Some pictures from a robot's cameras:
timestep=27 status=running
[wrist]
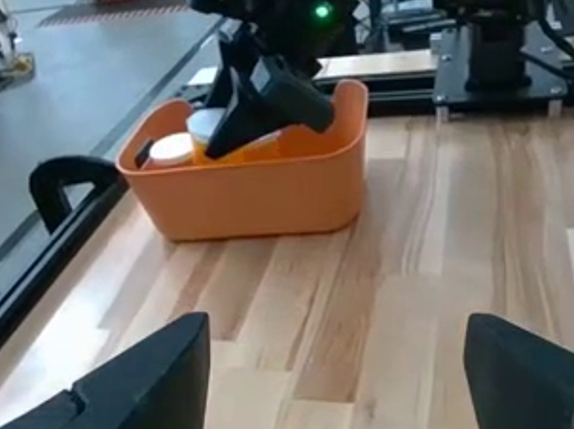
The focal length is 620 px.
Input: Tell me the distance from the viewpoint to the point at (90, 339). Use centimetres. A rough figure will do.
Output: approximately 44 cm
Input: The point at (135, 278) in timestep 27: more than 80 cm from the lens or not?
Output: no
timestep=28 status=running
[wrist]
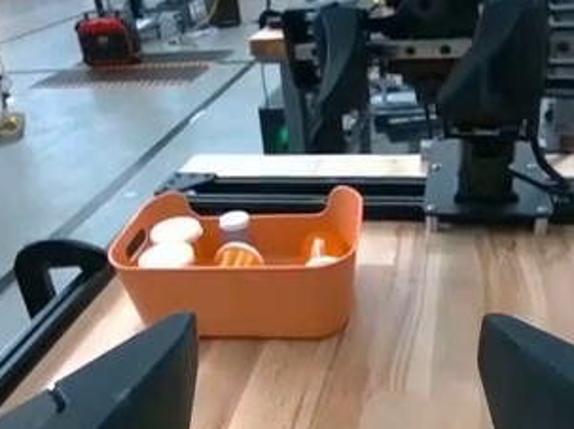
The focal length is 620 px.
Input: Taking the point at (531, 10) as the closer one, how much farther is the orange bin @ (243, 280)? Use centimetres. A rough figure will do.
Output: approximately 14 cm
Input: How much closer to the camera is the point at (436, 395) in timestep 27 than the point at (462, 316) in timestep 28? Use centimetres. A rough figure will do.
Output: 15 cm
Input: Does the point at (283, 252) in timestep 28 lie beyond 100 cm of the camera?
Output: no
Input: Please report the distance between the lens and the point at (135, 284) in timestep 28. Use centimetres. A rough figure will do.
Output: approximately 48 cm
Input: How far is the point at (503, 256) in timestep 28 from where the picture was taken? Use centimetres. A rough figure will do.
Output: approximately 57 cm
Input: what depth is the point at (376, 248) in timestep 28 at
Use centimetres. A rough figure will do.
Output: approximately 61 cm
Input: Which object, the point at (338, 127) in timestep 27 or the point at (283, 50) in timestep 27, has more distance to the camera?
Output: the point at (338, 127) in timestep 27
